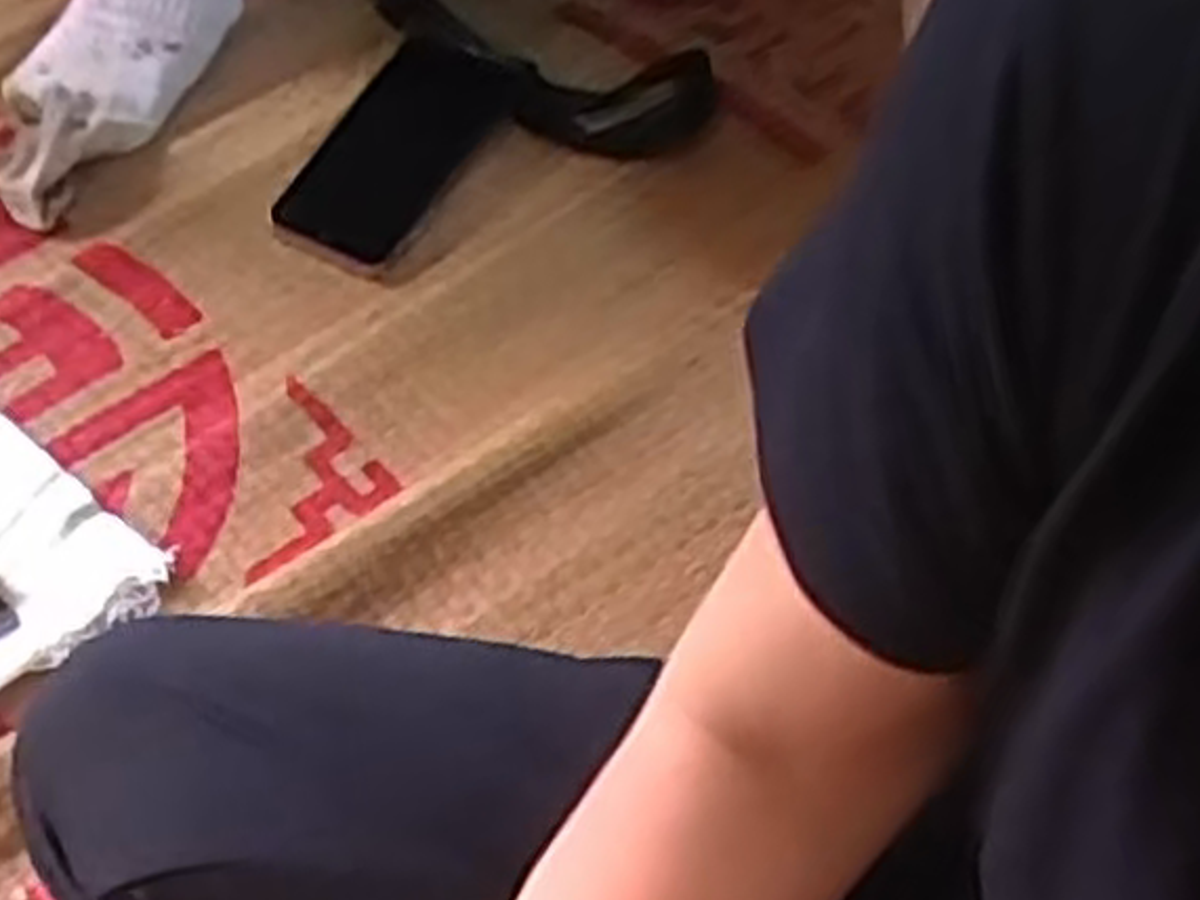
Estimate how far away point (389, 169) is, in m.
0.85
